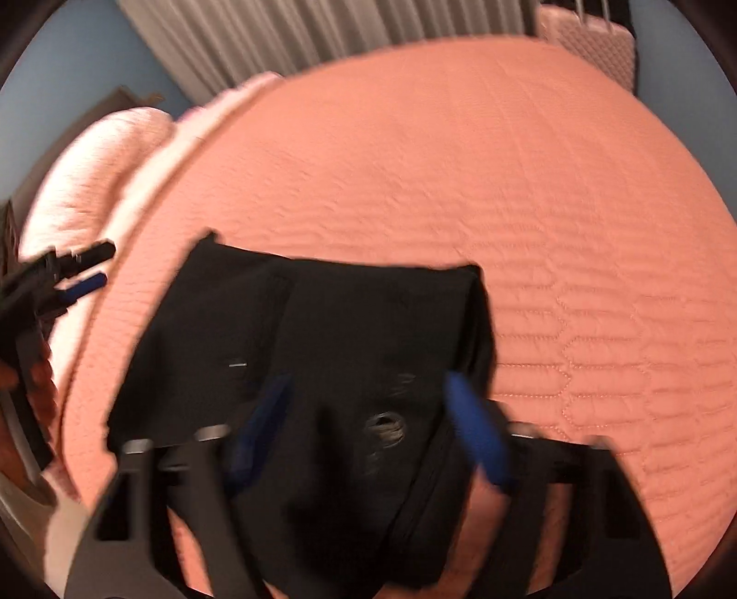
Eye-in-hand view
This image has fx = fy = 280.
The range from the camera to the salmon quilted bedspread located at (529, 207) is 5.8 inches.
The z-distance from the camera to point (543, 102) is 8.8 inches.
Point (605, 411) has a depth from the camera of 3.2 inches.
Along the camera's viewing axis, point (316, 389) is 5.2 inches out.
